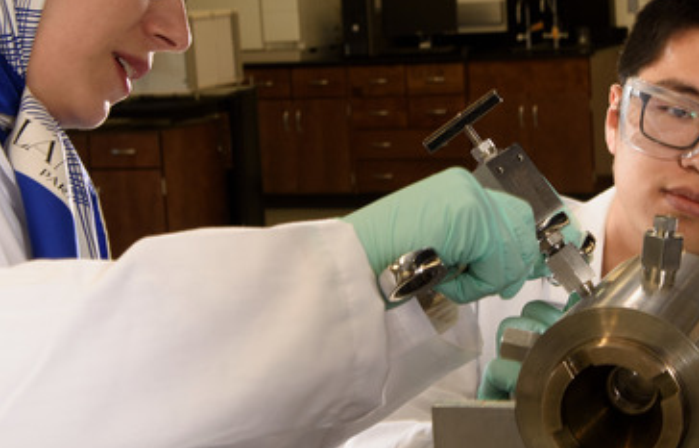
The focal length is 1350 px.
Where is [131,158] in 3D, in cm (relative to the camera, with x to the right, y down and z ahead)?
(-106, -32, 665)

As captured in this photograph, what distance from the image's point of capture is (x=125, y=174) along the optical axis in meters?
6.69

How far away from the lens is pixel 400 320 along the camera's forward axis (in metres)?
0.95

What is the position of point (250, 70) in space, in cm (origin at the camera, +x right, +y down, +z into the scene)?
(-63, -98, 862)

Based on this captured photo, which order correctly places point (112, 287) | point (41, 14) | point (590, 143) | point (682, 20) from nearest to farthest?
point (112, 287) → point (41, 14) → point (682, 20) → point (590, 143)

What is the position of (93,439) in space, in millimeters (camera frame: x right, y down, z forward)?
(-162, 136, 875)

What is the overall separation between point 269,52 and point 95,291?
8043 mm

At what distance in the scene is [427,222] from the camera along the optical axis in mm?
933

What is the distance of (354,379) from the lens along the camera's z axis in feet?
3.08

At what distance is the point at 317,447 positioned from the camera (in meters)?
1.23

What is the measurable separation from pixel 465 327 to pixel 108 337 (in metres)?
0.35

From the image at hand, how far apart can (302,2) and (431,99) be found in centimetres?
116

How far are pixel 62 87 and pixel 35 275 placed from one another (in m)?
0.46

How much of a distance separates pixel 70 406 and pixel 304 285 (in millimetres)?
170

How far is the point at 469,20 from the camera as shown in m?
9.05

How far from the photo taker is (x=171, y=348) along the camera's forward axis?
2.92 ft

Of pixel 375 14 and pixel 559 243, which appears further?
pixel 375 14

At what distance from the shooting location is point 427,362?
980mm

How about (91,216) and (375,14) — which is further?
(375,14)

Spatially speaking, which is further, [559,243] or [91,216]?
[91,216]

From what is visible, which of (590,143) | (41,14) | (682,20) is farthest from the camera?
(590,143)

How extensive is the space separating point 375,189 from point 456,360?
7.36 metres

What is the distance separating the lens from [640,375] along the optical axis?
753mm
